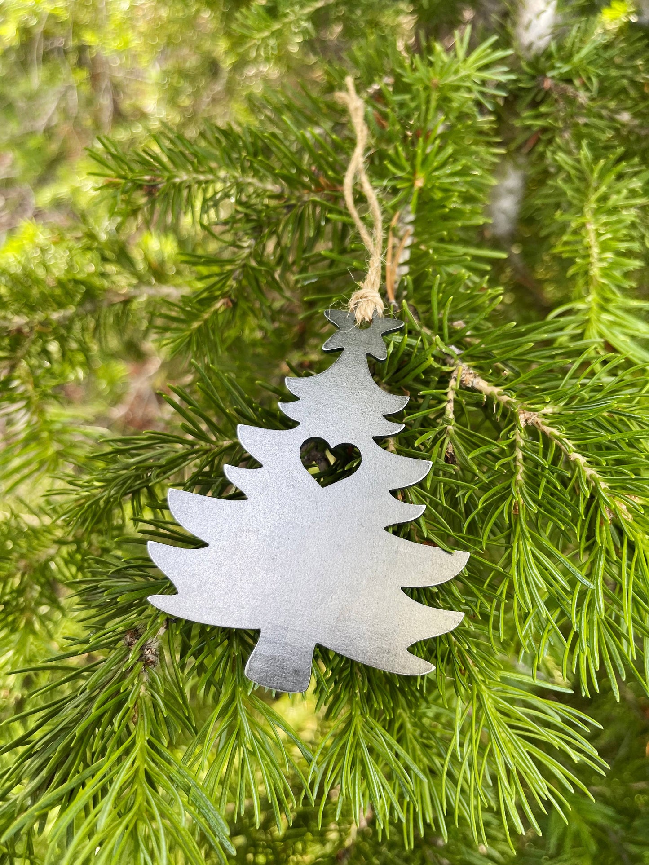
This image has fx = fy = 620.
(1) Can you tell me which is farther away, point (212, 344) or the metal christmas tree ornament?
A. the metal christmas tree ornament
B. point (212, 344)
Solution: B. point (212, 344)
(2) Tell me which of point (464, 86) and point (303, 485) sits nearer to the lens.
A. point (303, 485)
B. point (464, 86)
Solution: A. point (303, 485)
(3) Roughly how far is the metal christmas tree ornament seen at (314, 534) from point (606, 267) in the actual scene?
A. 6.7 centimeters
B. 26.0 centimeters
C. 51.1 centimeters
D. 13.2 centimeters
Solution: D. 13.2 centimeters
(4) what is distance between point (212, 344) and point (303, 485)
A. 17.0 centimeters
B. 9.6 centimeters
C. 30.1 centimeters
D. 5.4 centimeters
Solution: B. 9.6 centimeters
